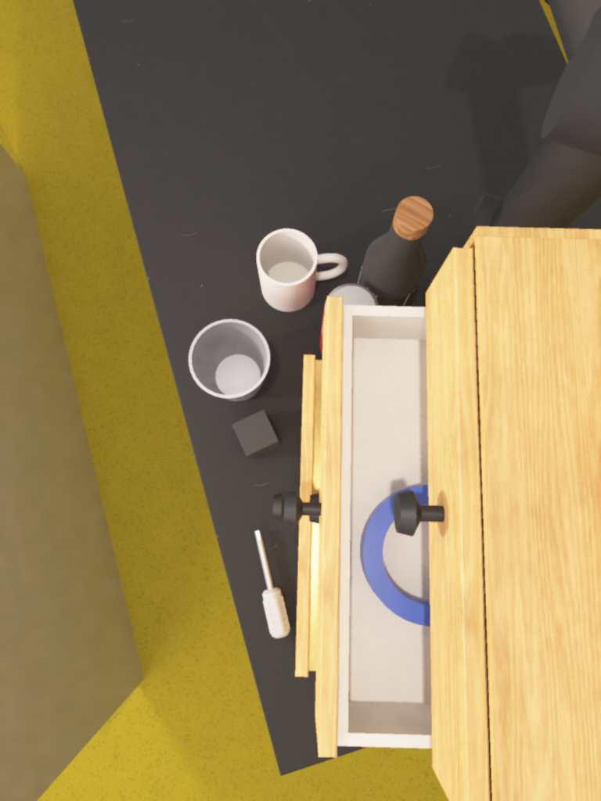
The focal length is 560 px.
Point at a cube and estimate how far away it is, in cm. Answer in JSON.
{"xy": [255, 434], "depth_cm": 61.6}
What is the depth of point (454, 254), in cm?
33.5
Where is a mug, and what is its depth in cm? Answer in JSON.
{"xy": [290, 266], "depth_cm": 68.9}
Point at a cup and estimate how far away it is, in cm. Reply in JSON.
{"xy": [229, 360], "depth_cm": 66.7}
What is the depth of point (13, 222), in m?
1.31
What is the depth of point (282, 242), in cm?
63.8
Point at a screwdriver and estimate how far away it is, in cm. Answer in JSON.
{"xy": [272, 598], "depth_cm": 60.2}
